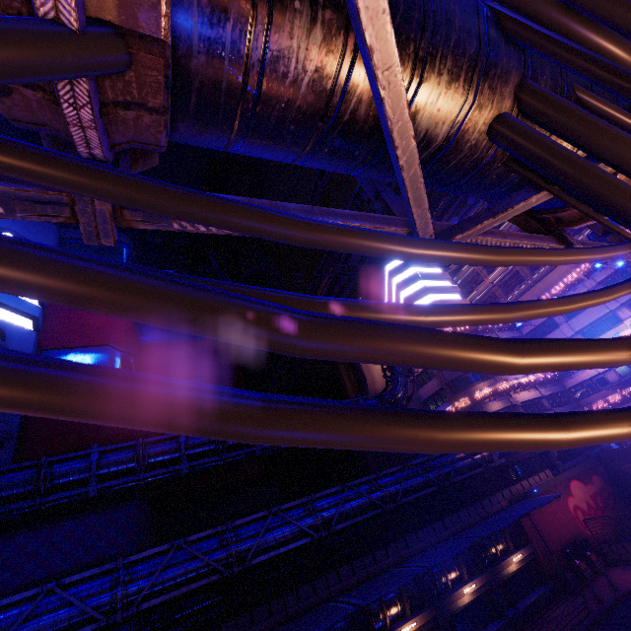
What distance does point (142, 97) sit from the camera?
5.07 feet

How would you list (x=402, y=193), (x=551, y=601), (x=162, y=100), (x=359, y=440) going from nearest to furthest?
(x=359, y=440) → (x=162, y=100) → (x=402, y=193) → (x=551, y=601)

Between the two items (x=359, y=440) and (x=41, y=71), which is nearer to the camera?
(x=359, y=440)

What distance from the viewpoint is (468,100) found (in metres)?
2.15

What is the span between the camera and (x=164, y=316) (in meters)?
0.74

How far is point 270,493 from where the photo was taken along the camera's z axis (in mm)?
29844

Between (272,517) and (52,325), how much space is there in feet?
75.2

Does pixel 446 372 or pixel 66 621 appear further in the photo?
pixel 446 372

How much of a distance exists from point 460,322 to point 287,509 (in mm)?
22479

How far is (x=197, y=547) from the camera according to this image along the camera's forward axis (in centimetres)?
1672

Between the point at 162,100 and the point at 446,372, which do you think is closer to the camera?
the point at 162,100

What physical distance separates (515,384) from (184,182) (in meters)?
64.9

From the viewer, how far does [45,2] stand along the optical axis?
112 centimetres

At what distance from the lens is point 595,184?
2152 millimetres

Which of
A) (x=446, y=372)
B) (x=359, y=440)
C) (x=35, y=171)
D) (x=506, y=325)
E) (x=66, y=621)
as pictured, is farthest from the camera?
(x=506, y=325)

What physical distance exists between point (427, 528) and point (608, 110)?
25671 millimetres

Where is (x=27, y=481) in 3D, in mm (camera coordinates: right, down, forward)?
(-16425, 9462, 17969)

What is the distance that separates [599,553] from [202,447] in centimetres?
3187

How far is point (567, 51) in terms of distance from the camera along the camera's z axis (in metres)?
1.98

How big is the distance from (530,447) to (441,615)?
25.7 metres

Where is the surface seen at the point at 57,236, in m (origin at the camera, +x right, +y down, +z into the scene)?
(-25.27, -7.78, 30.92)

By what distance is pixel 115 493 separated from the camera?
20.5 meters

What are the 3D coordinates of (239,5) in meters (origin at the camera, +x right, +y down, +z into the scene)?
(-0.35, -1.41, 1.44)
